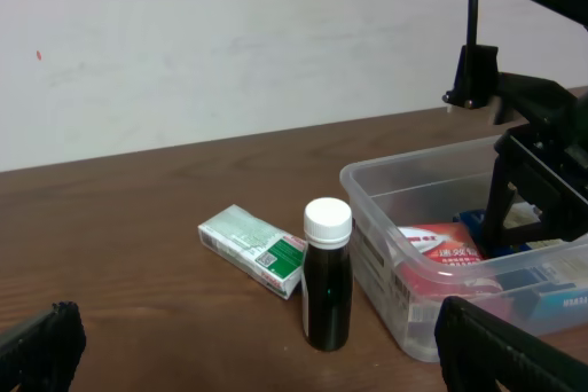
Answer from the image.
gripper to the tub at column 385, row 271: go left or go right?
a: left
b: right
b: right
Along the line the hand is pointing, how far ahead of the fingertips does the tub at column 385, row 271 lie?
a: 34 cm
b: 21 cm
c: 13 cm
c: 13 cm
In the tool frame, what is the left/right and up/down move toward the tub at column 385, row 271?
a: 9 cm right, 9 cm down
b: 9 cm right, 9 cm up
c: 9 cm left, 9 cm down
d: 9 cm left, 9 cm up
a: 9 cm right, 9 cm down
